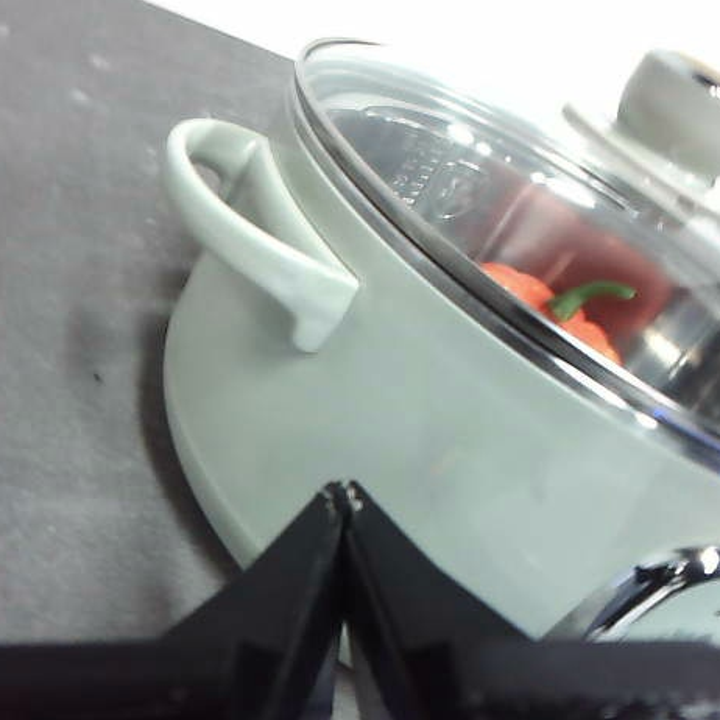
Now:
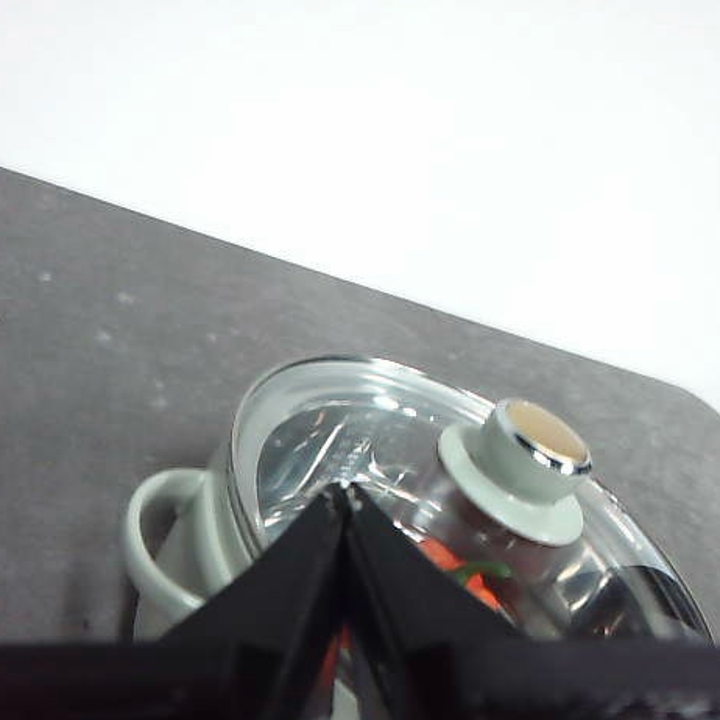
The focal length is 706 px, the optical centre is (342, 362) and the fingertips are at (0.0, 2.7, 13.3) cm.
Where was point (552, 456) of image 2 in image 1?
out of view
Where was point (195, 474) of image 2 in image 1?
[244, 134]
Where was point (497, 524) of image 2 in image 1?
[647, 198]
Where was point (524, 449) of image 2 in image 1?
[700, 85]
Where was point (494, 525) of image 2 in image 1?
[643, 200]
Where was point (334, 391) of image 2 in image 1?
[399, 105]
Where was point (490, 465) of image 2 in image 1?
[642, 124]
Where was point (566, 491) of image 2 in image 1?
out of view
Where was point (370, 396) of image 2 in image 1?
[442, 123]
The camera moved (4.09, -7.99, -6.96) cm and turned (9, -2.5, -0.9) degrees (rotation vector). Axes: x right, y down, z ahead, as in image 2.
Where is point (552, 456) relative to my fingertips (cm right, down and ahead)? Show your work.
In image 1: out of view, so can't triangulate
Estimated depth ≈ 28.0 cm
Right of the camera = (x - centre x) · depth / focal length = (552 - 342) · 28.0 / 706 = 8.3 cm
Down from the camera = (y - centre y) · depth / focal length = (456 - 362) · 28.0 / 706 = 3.7 cm
From the fingertips = (right, down, depth) - fingertips = (8.3, 3.7, 28.0) - (0.0, 2.7, 13.3) = (8.3, 1.0, 14.7) cm
Between the fingers? no
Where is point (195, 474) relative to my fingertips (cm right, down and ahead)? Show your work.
In image 1: (244, 134)
Lens distortion: small
Without the rotation = (244, 134) rotated by (-9, 2.5, 0.9) degrees = (281, 251)
Shift in y = 251 - 474 = -223 px
Pixels from centre = 251 - 362 = -111 px
Depth = (focal length · move down - pixels from centre · move ahead) / shift = (706 · (-7.99) - (-111) · (-6.96)) / (-223) = (-5640.94 - 772.56) / (-223) = -6413.5 / (-223) = 28.8 cm
Right of the camera = (x - centre x) · depth / focal length = (195 - 342) · 28.8 / 706 = -6.0 cm
Down from the camera = (y - centre y) · depth / focal length = (474 - 362) · 28.8 / 706 = 4.6 cm
From the fingertips = (right, down, depth) - fingertips = (-6.0, 4.6, 28.8) - (0.0, 2.7, 13.3) = (-6.0, 1.9, 15.5) cm
Between the fingers? no
